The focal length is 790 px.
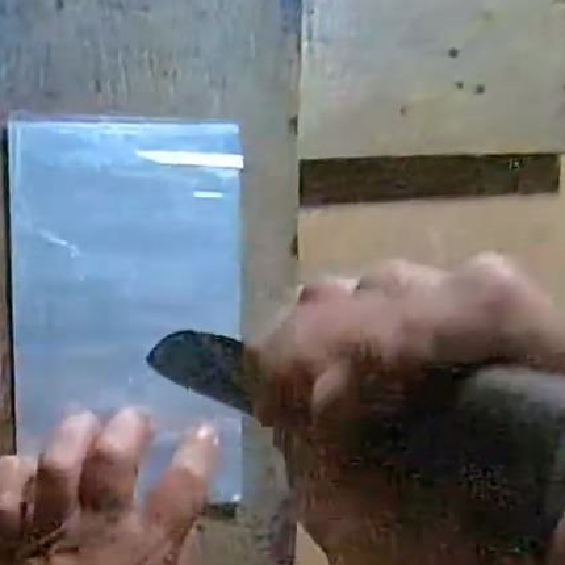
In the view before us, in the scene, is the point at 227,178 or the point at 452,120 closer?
the point at 227,178

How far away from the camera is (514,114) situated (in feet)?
1.576

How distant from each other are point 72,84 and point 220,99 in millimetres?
71

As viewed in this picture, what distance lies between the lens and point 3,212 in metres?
0.359

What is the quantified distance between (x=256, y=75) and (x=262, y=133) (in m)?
0.028

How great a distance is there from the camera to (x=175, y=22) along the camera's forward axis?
385 mm

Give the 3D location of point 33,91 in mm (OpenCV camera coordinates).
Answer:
(-117, -90, 365)

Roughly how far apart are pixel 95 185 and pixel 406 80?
18.9 cm

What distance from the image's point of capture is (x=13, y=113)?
36.1cm

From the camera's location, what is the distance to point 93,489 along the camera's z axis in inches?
13.03

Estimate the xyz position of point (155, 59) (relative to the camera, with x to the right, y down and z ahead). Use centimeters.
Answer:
(-6.2, -10.6, 38.3)

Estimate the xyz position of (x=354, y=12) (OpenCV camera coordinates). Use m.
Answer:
(0.035, -0.146, 0.457)

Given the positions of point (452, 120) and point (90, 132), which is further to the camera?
point (452, 120)

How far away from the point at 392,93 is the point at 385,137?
26 mm

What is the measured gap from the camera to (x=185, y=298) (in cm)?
38.1

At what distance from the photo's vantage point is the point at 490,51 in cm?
47.9

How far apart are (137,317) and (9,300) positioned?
0.061 m

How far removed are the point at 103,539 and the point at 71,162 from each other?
0.571 feet

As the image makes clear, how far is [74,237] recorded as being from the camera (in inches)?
14.54

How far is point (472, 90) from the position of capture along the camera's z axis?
1.552 ft

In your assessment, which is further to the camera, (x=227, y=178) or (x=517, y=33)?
(x=517, y=33)
